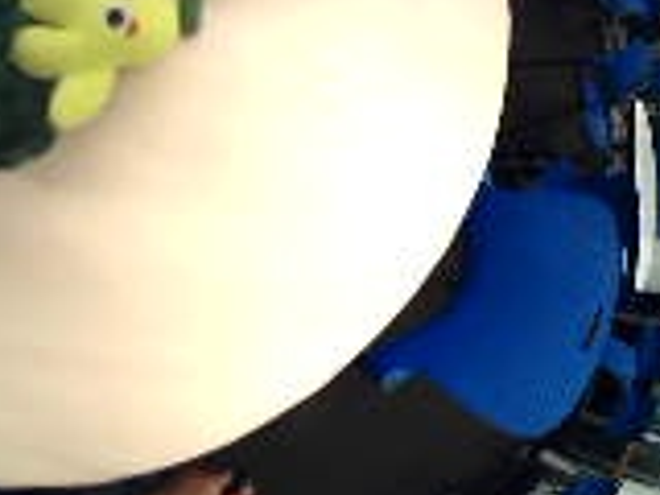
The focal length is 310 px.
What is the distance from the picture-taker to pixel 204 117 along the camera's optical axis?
167 millimetres

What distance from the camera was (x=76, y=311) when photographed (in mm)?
144

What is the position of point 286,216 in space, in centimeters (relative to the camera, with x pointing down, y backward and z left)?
(-2.0, -20.5, 2.9)

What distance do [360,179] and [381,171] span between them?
0.86 inches

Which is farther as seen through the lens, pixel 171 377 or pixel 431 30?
pixel 431 30

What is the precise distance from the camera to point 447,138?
0.28 meters

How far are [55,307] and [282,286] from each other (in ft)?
0.47

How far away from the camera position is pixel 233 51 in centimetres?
16.8

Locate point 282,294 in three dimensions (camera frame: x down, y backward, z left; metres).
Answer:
(0.033, -0.211, 0.032)

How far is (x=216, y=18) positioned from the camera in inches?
6.21

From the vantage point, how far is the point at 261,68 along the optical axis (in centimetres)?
17.9

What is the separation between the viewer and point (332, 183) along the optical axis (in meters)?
0.22

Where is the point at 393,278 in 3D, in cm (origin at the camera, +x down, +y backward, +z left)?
(2.7, -26.7, -5.5)

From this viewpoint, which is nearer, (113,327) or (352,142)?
(113,327)

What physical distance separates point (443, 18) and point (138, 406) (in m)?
0.42

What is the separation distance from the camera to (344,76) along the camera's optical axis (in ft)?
0.70

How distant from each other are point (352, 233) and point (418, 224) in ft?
0.24

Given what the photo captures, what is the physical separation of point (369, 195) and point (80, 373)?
0.773 feet

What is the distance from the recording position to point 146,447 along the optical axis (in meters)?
0.17

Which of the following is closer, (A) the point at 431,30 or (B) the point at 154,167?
(B) the point at 154,167

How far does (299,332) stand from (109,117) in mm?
187
